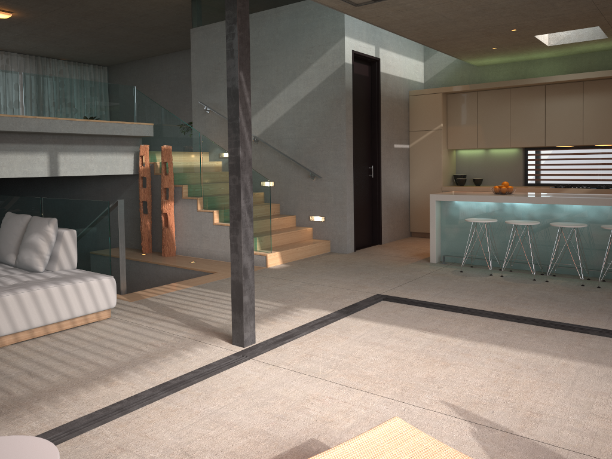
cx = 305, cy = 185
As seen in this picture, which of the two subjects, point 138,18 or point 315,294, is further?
point 138,18

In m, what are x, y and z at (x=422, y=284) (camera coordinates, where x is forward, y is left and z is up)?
(5.70, -1.25, -1.07)

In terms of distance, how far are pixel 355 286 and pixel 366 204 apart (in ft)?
9.42

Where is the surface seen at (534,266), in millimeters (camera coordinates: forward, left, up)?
(6313, -2725, -976)

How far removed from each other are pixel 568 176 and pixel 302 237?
173 inches

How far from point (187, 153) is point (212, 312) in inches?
138

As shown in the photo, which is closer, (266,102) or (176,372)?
(176,372)

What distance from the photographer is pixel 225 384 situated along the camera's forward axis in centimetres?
323

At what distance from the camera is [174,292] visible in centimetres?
551

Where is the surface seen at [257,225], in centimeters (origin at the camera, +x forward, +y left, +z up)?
(696, 63, -52)

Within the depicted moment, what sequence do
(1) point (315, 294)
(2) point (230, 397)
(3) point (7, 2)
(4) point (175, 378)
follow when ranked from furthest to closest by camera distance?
1. (3) point (7, 2)
2. (1) point (315, 294)
3. (4) point (175, 378)
4. (2) point (230, 397)

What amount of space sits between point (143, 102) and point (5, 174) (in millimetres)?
2380

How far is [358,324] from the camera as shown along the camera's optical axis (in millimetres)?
4403

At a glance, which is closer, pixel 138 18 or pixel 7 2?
pixel 7 2

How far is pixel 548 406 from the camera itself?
114 inches

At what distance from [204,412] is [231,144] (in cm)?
179

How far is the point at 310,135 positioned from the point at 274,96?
96cm

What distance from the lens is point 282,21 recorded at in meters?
8.26

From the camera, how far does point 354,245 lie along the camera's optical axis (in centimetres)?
785

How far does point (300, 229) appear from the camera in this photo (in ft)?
25.7

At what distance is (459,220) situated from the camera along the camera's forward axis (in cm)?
684

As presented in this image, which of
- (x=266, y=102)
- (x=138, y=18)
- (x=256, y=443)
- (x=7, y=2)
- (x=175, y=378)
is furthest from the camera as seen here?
(x=138, y=18)

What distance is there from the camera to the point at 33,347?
3894 mm
